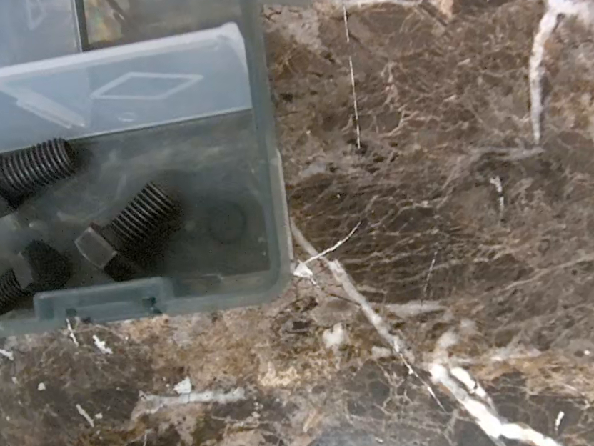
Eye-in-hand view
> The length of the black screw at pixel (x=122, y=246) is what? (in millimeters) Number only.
35
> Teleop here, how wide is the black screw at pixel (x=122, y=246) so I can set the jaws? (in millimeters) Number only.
22
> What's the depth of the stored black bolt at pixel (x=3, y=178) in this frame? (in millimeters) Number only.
172
